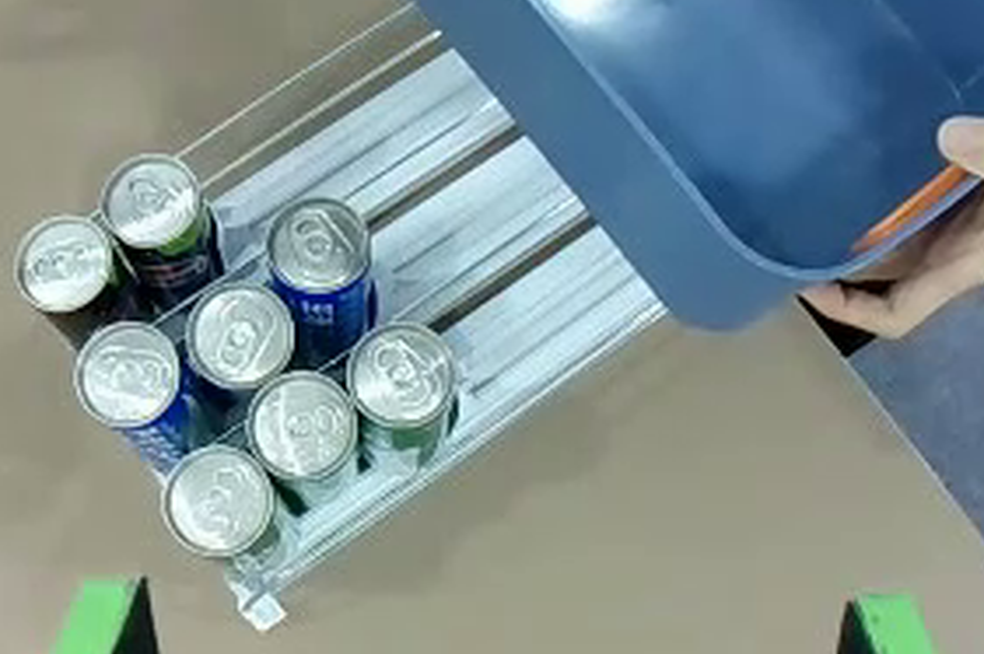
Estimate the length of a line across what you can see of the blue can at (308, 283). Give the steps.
Real size: about 4.6 cm
Opposite edges: (273, 286), (368, 278)
Size in pixels = sqrt((368 - 273)^2 + (286 - 278)^2) = 95 px
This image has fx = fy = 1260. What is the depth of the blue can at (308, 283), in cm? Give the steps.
Distance from the camera = focal length * real size / size in pixels = 1260 * 4.6 / 95 = 61.0 cm
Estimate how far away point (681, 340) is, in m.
0.753
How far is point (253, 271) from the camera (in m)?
0.744
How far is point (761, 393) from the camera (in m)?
0.745
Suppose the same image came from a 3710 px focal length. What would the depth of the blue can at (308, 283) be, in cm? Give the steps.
Distance from the camera = focal length * real size / size in pixels = 3710 * 4.6 / 95 = 179.6 cm
